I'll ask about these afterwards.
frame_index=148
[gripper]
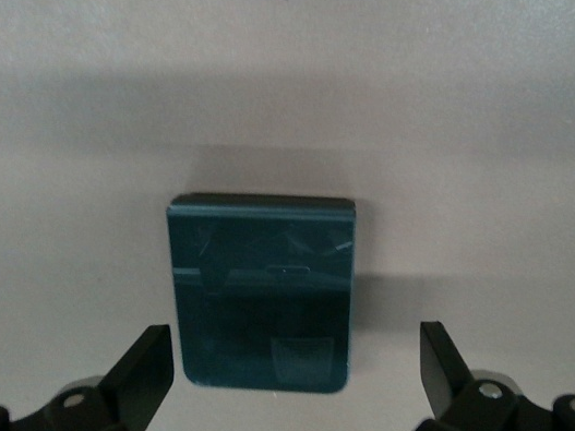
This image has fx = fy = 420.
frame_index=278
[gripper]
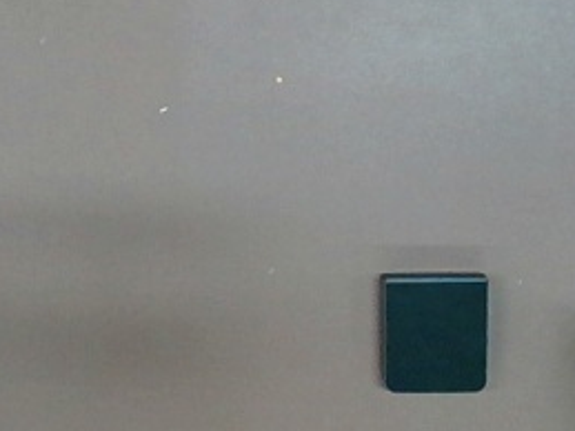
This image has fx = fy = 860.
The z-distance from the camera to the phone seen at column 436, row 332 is 60 cm.
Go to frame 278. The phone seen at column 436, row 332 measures 7 cm across.
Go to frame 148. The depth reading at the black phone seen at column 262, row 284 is 16 cm.
